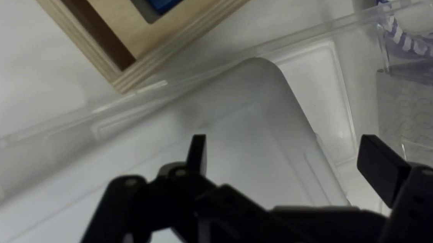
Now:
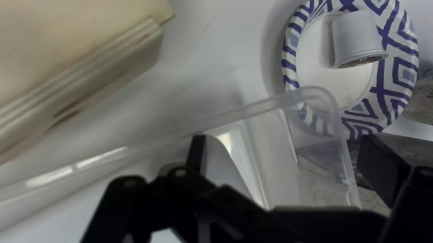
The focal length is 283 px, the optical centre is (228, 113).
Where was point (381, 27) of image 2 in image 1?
out of view
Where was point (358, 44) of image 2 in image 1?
out of view
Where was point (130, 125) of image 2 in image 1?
[238, 47]
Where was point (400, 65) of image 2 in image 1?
out of view
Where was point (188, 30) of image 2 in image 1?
out of view
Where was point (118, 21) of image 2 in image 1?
out of view
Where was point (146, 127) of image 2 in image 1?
[251, 48]
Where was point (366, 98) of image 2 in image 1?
out of view
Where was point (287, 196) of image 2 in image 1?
[368, 112]
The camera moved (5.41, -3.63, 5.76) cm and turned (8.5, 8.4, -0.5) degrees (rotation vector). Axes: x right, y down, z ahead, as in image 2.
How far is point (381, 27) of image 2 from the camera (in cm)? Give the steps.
Same point in image 1: out of view, so can't triangulate
Depth by eye ≈ 29.6 cm
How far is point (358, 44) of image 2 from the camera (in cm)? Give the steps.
Same point in image 1: out of view, so can't triangulate
Depth by eye ≈ 26.4 cm
